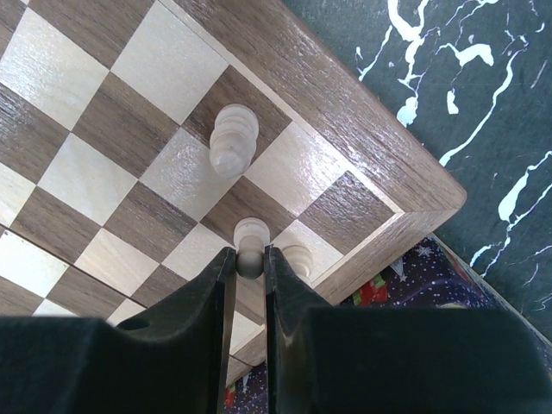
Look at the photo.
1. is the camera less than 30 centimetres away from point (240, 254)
yep
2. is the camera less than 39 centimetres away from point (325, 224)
yep
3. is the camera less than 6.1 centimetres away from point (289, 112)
nope
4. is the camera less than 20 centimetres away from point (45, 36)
yep
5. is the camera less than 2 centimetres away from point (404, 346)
nope
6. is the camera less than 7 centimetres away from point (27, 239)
nope
